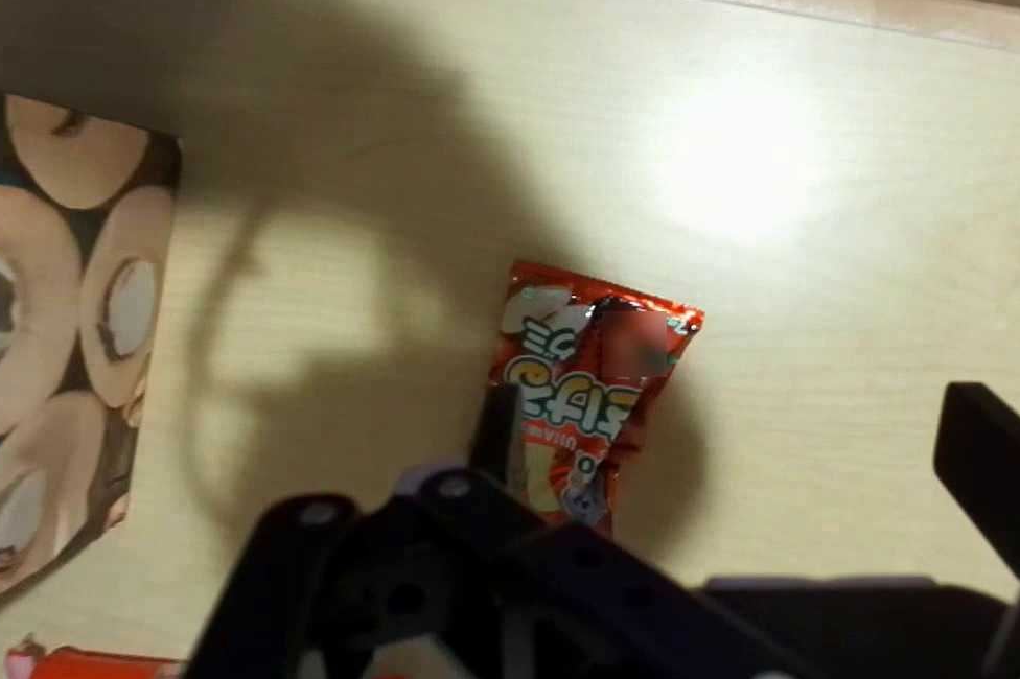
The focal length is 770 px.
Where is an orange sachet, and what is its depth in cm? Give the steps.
Position in the image: (579, 402)
Edge pixels: (489, 375), (647, 421)
Size in the image = √((647 - 489)² + (421 - 375)²) = 165 px
Actual size ≈ 8.8 cm
Depth = focal length · actual size / size in the image = 770 · 8.8 / 165 = 41.1 cm
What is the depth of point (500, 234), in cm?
40.2
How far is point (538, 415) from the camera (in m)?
0.406
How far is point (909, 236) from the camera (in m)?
0.395
